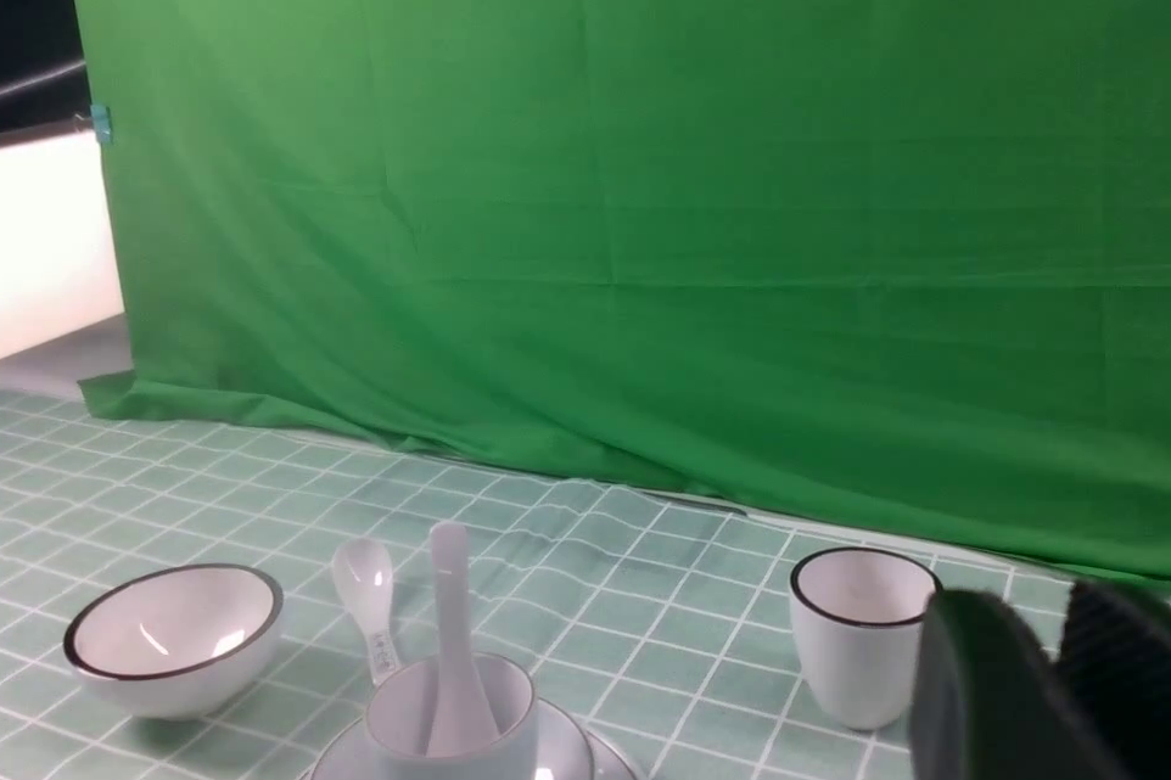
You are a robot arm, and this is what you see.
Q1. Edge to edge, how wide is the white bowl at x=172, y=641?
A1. 113 mm.

